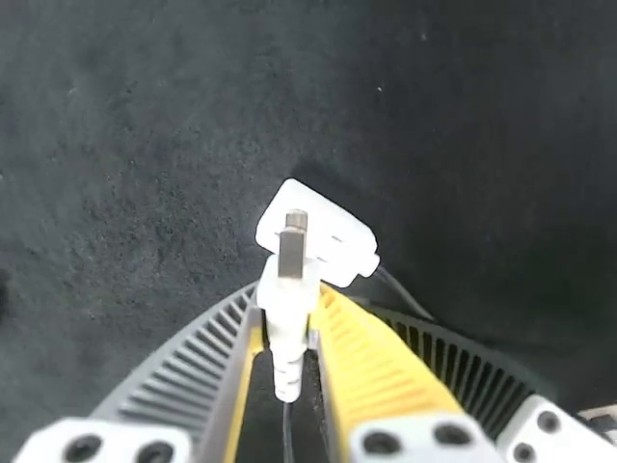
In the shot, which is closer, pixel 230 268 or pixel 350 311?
pixel 350 311

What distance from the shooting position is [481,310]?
0.735ft

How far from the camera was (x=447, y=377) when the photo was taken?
0.378ft

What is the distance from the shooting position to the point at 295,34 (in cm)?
17.6

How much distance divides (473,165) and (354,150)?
0.054m

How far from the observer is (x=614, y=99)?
7.39 inches

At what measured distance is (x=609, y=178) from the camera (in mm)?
200

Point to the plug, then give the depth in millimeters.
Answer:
(287, 333), 117 millimeters

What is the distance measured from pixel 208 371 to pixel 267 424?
0.181 metres

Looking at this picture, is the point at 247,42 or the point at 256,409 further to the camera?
the point at 256,409

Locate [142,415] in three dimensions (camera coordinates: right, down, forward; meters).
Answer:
(-0.027, 0.033, 0.077)

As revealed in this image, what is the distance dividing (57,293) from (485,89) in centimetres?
21.9

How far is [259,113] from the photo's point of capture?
18.7cm

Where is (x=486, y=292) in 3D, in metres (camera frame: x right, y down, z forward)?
(0.094, 0.033, 0.220)

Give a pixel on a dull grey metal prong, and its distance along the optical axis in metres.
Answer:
[294, 244], 0.115 metres

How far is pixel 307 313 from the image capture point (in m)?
0.117

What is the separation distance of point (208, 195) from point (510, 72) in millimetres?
139

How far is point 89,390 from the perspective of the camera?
239 millimetres

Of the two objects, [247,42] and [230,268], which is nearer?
[247,42]
